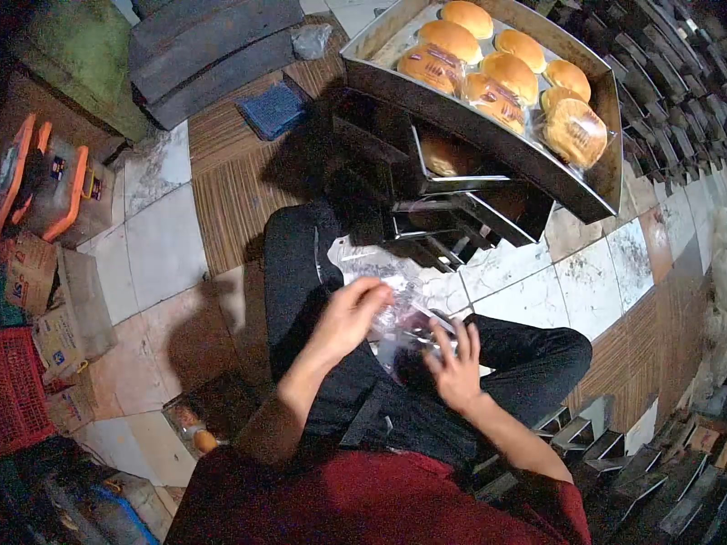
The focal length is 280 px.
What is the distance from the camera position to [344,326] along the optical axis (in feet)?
0.99

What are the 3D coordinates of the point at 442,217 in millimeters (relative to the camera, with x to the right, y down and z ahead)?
(189, -132, 642)

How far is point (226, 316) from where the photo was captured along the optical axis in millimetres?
830

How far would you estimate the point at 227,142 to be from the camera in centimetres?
88.7

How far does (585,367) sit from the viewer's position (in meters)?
0.40

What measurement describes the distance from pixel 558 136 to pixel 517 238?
0.20 m

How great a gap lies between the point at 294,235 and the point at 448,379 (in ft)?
2.17

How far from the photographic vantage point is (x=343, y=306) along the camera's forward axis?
0.31 metres

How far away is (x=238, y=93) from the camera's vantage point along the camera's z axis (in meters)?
0.90

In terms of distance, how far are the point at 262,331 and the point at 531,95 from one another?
0.89m

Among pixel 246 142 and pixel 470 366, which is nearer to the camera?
pixel 470 366

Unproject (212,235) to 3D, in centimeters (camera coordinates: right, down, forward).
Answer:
(-52.1, -12.8, 85.8)

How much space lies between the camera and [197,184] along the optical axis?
2.859 ft

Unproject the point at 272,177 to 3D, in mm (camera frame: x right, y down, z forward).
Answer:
(-308, -319, 870)

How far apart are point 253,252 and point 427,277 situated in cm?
57.3

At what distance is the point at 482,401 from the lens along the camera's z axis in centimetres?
37.1

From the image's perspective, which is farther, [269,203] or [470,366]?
[269,203]

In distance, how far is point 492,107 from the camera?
0.913ft

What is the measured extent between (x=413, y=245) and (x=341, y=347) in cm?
61.4

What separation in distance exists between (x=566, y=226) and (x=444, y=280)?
582 mm
